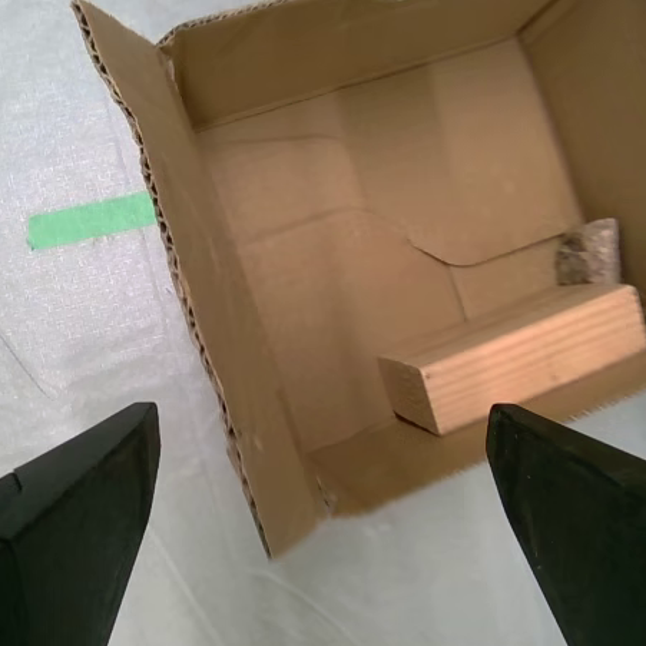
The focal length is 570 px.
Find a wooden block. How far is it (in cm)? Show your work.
Location: (520, 351)
Endpoints: (391, 403), (638, 301)
Apparent size = √((638 - 391)² + (403 - 301)²) = 267 px
True size ≈ 12.4 cm
Distance from the camera = focal length × true size / apparent size = 570 × 12.4 / 267 = 26.5 cm
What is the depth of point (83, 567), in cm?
7.3
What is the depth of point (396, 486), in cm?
21.5
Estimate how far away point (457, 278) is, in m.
0.307
